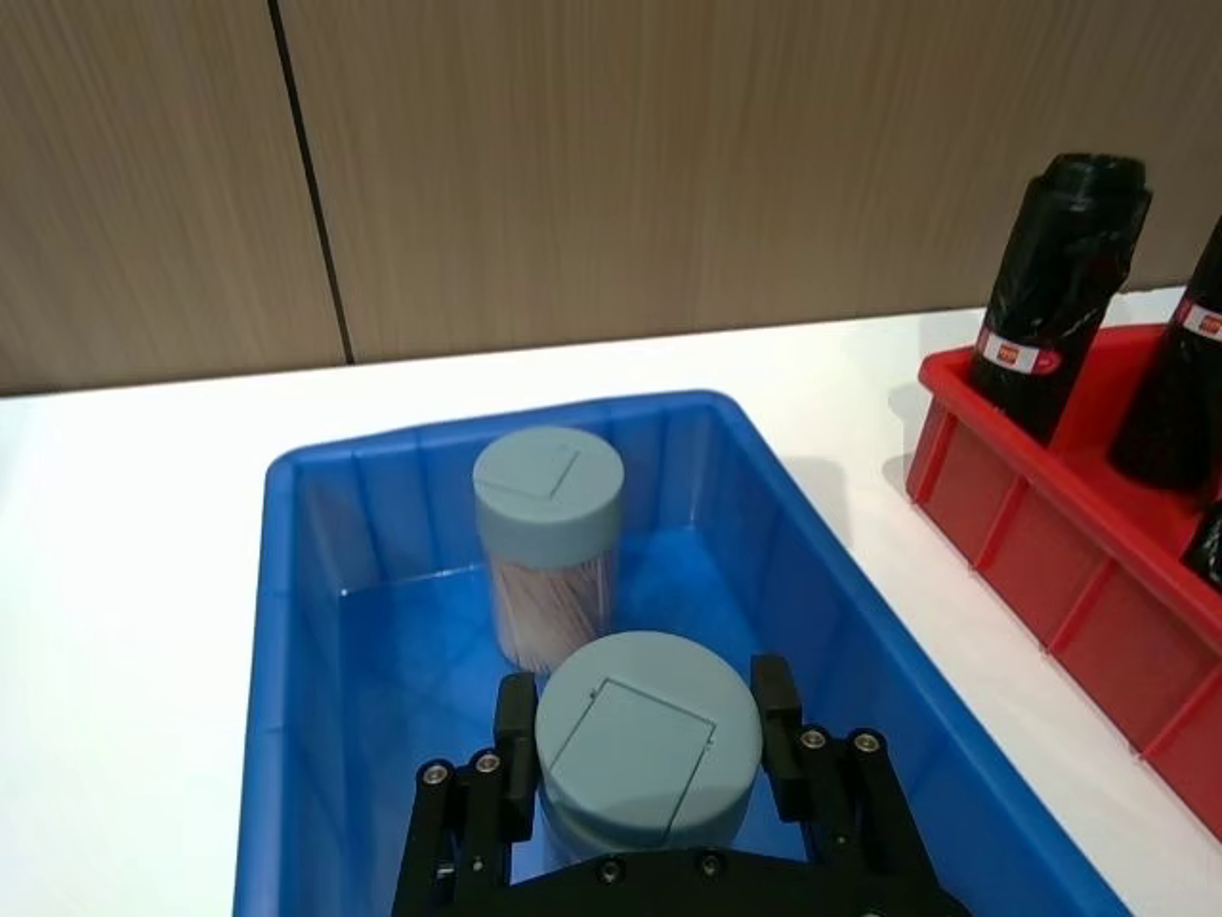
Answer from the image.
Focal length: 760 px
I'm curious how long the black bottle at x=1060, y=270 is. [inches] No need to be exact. 4 inches
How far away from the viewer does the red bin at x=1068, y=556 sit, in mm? 281 millimetres
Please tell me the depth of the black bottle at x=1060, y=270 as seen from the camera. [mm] 272 millimetres
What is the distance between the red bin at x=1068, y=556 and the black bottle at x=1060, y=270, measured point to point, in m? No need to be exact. 0.11 metres
